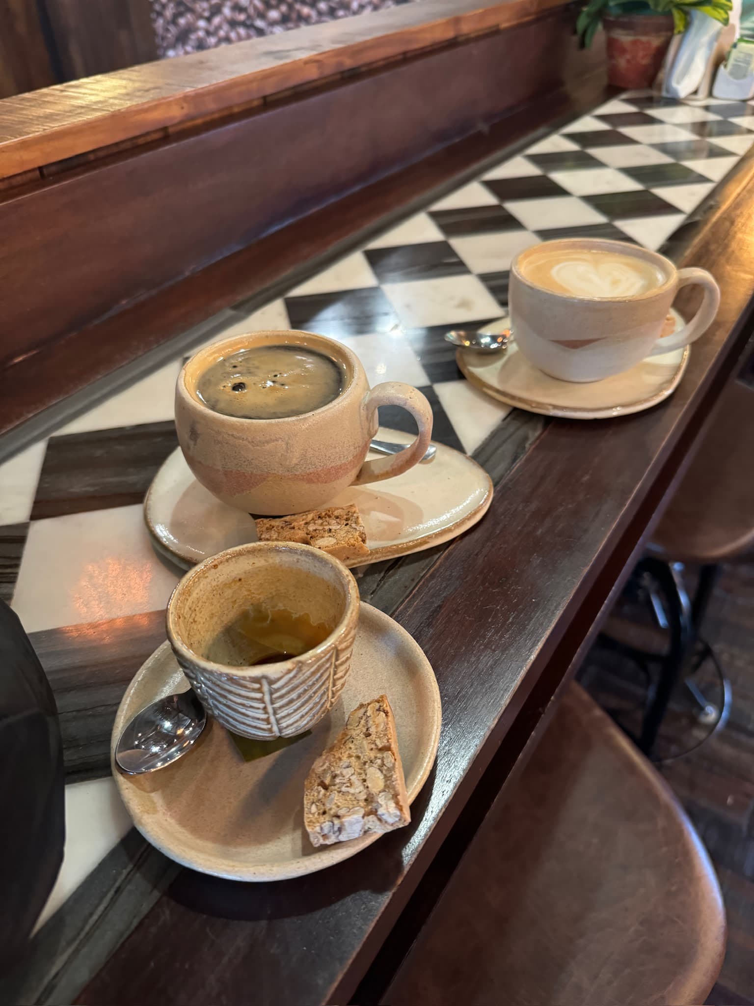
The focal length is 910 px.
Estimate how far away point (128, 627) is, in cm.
42.8
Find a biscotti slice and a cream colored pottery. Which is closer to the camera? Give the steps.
Biscotti slice: at (358, 780), depth ≈ 34.0 cm
Cream colored pottery: at (379, 507), depth ≈ 47.6 cm
Depths: 34.0 < 47.6
Closer: biscotti slice
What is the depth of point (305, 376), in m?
0.453
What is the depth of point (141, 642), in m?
0.421
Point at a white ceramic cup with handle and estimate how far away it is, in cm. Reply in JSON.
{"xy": [599, 306], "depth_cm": 50.3}
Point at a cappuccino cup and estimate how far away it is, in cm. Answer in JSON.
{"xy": [296, 437], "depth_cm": 41.7}
